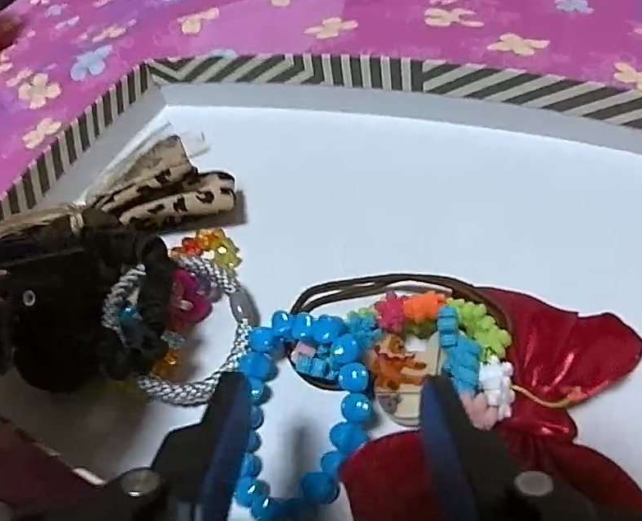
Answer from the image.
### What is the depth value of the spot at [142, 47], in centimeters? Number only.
39.1

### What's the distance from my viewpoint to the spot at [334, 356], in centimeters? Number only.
15.3

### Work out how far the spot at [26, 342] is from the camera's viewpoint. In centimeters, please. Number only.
16.8

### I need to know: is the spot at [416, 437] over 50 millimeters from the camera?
Yes

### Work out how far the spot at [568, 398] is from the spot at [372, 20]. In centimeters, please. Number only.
33.7

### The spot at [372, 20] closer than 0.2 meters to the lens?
No

